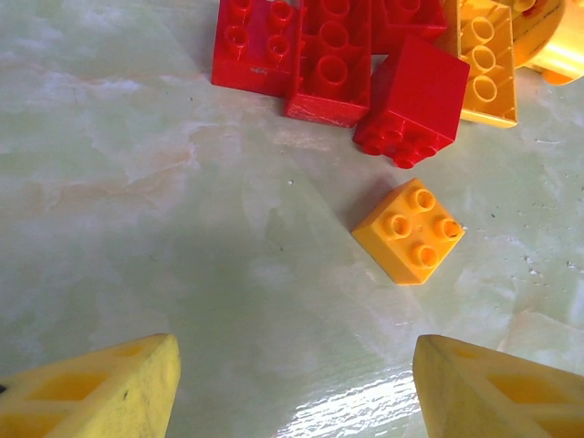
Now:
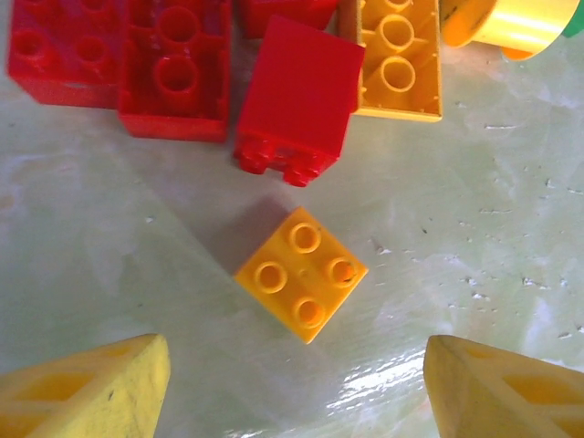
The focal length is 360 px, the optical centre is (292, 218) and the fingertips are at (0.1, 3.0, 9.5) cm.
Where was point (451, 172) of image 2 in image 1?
[511, 172]
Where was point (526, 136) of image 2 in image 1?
[566, 151]
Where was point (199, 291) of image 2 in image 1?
[326, 242]
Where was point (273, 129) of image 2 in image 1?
[409, 113]
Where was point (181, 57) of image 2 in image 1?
[335, 57]
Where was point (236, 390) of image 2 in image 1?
[353, 326]
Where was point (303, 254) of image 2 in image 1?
[421, 212]
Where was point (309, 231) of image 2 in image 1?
[427, 195]
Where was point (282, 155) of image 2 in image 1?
[402, 139]
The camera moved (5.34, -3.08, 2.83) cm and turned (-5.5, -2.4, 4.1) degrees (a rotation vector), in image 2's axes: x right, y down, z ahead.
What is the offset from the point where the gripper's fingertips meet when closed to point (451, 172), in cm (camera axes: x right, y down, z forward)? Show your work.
Same point in image 1: (511, 172)
Lens distortion: small
With the camera's turn undone = (511, 172) rotated by (5.5, 2.4, -4.1) degrees = (531, 118)
Parallax in x = 531 - 451 = 80 px
Pixels from centre = 531 - 292 = 239 px
Depth = (focal length * move right - pixels from centre * move ahead) / parallax = (360 * 5.34 - 239 * 2.83) / 80 = (1922.4 - 676.37) / 80 = 1246.03 / 80 = 15.6 cm
Right of the camera = (x - centre x) * depth / focal length = (451 - 292) * 15.6 / 360 = 6.9 cm
Down from the camera = (y - centre y) * depth / focal length = (172 - 218) * 15.6 / 360 = -2.0 cm
From the fingertips = (right, down, depth) - fingertips = (6.9, -2.0, 15.6) - (0.1, 3.0, 9.5) = (6.8, -5.0, 6.1) cm
Between the fingers? no
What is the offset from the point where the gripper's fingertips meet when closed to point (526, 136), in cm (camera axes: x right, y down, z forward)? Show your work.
Same point in image 1: (566, 151)
Lens distortion: small
With the camera's turn undone = (566, 151) rotated by (5.5, 2.4, -4.1) degrees = (591, 90)
Parallax in x = 591 - 526 = 65 px
Pixels from centre = 591 - 292 = 299 px
Depth = (focal length * move right - pixels from centre * move ahead) / parallax = (360 * 5.34 - 299 * 2.83) / 65 = (1922.4 - 846.17) / 65 = 1076.23 / 65 = 16.6 cm
Right of the camera ~ 11.0 cm
Down from the camera ~ -3.8 cm
From the fingertips = (right, down, depth) - fingertips = (11.0, -3.8, 16.6) - (0.1, 3.0, 9.5) = (10.9, -6.8, 7.1) cm
Between the fingers? no
